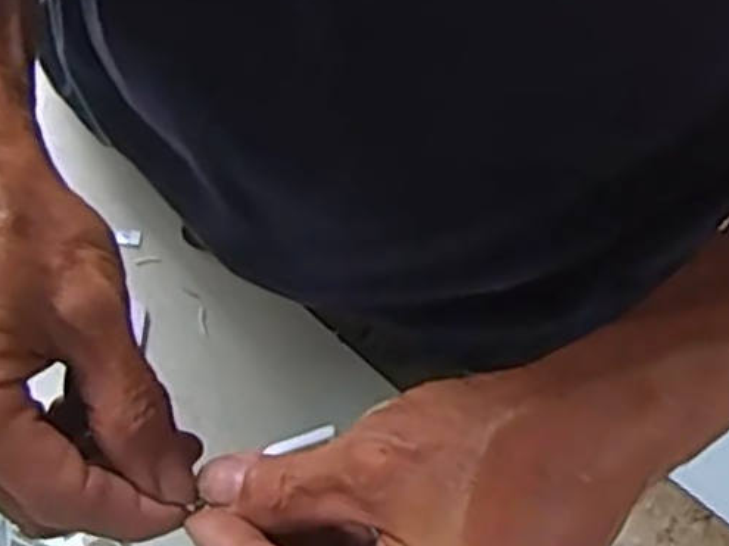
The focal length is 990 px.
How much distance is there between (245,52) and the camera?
30.4 centimetres

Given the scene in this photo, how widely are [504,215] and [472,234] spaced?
0.046ft

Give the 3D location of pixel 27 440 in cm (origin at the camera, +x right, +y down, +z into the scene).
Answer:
(-9.0, 4.5, 25.5)

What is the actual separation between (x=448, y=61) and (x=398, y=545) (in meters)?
0.140

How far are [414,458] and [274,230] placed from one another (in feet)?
0.430

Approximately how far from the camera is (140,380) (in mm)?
278

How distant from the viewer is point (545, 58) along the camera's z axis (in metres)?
0.287

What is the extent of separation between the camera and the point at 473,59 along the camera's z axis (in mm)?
292

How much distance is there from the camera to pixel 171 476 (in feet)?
0.928

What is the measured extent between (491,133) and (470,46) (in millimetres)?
27

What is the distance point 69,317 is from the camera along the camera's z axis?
0.269 metres

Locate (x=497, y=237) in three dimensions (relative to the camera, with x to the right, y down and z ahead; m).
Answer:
(0.042, -0.011, 0.320)

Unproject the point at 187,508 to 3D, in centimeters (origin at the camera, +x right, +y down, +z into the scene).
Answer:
(-5.2, 6.9, 28.5)

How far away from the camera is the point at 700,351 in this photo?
259mm

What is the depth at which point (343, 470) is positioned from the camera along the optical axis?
263 mm

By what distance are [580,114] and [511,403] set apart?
0.301ft

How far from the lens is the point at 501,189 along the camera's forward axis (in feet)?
1.016

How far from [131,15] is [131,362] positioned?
11.4 cm
